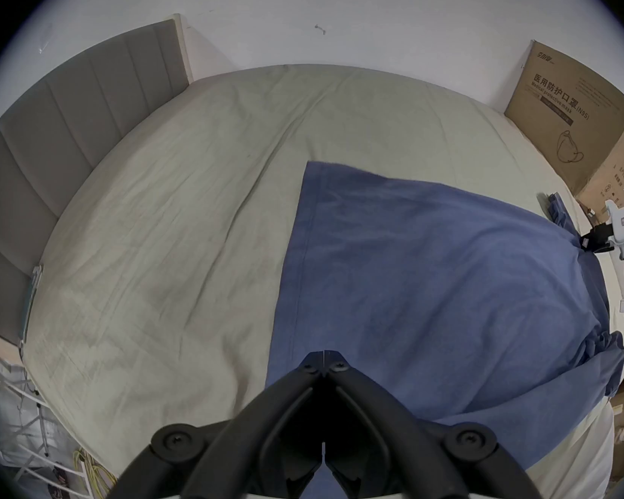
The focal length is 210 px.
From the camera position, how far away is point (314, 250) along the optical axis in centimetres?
19.8

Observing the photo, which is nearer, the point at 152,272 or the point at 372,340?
the point at 372,340

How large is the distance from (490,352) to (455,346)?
4.5cm

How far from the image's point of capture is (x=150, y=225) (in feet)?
0.732

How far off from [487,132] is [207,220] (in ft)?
2.273

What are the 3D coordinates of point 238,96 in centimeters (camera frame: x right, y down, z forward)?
(-19.3, -39.9, 44.9)

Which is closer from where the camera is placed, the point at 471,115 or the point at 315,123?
the point at 315,123

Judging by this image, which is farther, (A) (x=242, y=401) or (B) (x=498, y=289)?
(B) (x=498, y=289)

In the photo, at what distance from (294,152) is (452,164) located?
0.253 m

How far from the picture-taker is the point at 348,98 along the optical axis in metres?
0.415

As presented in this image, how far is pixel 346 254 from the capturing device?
19.6 cm

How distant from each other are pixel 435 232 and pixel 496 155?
0.355 m

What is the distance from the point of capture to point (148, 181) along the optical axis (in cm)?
27.4

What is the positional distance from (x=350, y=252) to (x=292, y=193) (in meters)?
0.097

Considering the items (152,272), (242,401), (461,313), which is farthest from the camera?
(152,272)

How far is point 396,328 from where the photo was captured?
158 millimetres

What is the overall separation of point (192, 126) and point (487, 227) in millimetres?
557

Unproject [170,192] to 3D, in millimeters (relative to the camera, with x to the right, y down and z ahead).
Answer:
(-197, -82, 253)

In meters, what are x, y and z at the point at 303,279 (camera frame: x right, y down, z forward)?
(-0.007, 0.026, 0.183)

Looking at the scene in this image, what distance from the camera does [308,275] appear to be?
0.605ft

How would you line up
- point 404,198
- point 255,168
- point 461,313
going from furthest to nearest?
point 255,168, point 404,198, point 461,313

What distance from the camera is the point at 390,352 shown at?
0.147 meters

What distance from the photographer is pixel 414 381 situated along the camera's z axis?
133 mm
